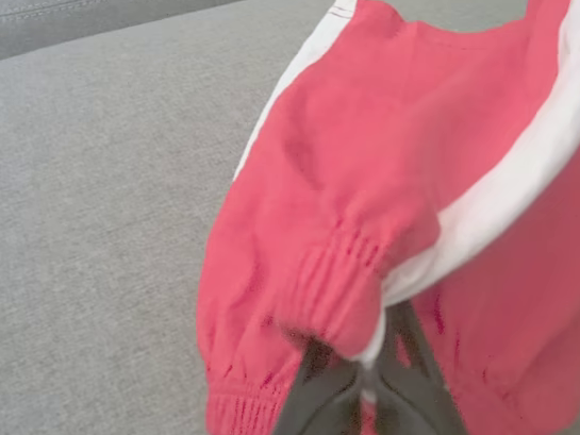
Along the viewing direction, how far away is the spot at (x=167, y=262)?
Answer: about 24.5 cm
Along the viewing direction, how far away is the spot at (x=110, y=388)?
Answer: about 20.8 cm
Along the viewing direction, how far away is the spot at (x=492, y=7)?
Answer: about 38.6 cm
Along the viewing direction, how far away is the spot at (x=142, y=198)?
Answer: about 27.2 cm
